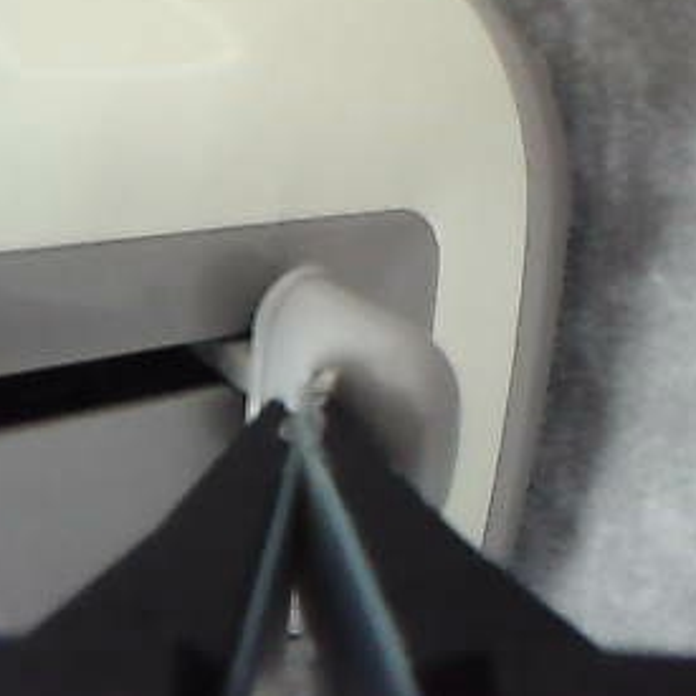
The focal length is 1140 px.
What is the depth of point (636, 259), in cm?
18.0
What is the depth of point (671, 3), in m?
0.170
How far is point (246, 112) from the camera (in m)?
0.148
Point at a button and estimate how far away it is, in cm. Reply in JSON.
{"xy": [355, 360], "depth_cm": 13.2}
